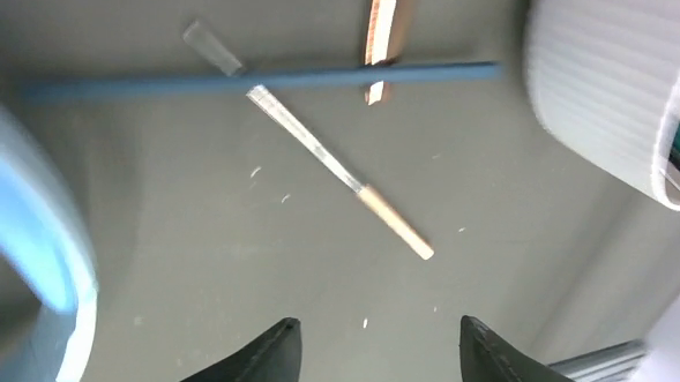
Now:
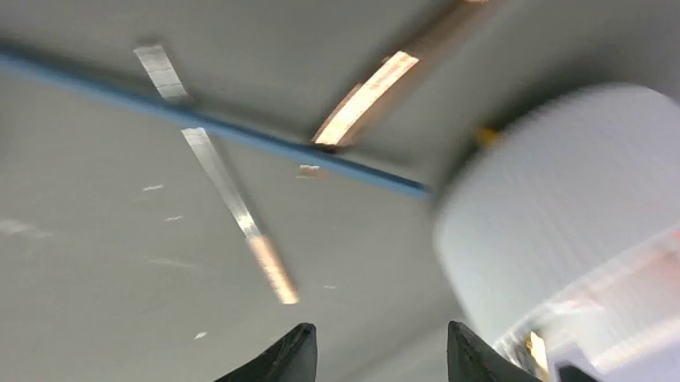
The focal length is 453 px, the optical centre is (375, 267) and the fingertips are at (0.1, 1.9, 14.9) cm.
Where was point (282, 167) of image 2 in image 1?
[350, 102]
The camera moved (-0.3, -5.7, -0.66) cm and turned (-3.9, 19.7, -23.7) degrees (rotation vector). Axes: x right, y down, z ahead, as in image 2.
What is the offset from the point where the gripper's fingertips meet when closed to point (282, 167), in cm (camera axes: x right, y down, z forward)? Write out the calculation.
Same point in image 1: (350, 102)
Lens distortion: small
Without the rotation = (350, 102) rotated by (3.9, -19.7, 23.7) degrees = (270, 27)
Parallax in y = 27 − 167 = -140 px
Pixels from centre = 27 − 267 = -240 px
Depth = (focal length × move down − pixels from centre × move ahead) ÷ parallax = (453 × (-5.7) − (-240) × (-0.66)) ÷ (-140) = (-2582.1 − 158.4) ÷ (-140) = -2740.5 ÷ (-140) = 19.6 cm
Right of the camera = (x − centre x) × depth ÷ focal length = (282 − 375) × 19.6 ÷ 453 = -4.0 cm
Down from the camera = (y − centre y) × depth ÷ focal length = (167 − 267) × 19.6 ÷ 453 = -4.3 cm
From the fingertips = (right, down, depth) − fingertips = (-4.0, -4.3, 19.6) − (0.1, 1.9, 14.9) = (-4.1, -6.2, 4.7) cm
Between the fingers? no
